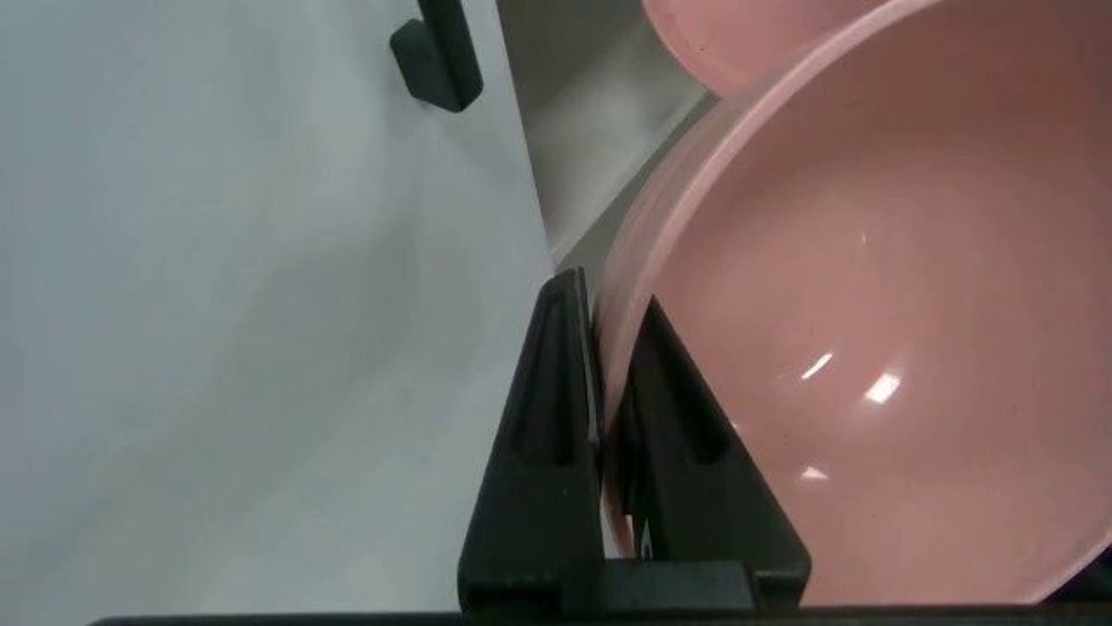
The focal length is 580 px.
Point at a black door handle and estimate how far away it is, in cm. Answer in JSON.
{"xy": [430, 44], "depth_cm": 16.7}
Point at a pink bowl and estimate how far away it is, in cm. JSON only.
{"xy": [862, 242], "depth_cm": 15.5}
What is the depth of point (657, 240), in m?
0.093
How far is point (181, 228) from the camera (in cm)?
14.7
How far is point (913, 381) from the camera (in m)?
0.164
